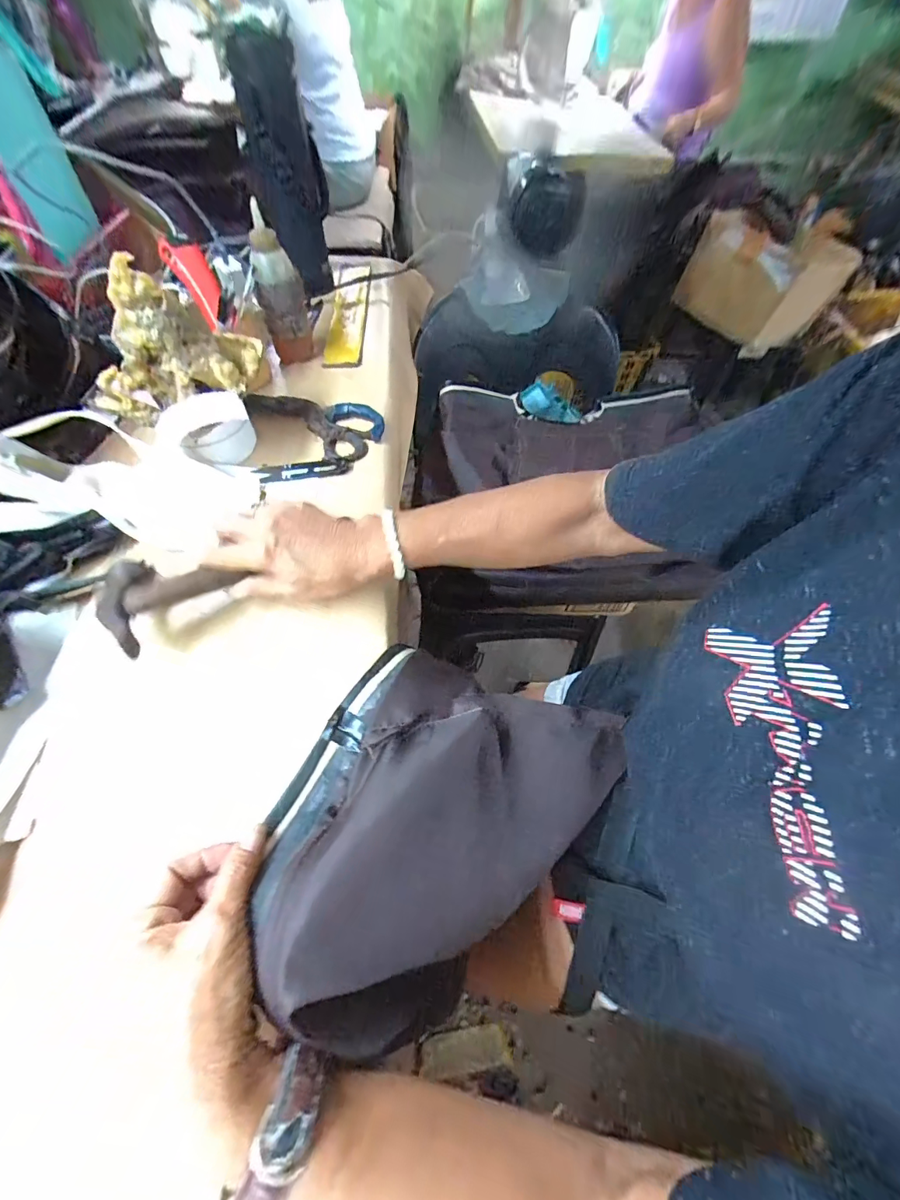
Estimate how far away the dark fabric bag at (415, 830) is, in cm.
28.6
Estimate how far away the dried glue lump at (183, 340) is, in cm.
37.7
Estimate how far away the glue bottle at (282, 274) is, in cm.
49.4
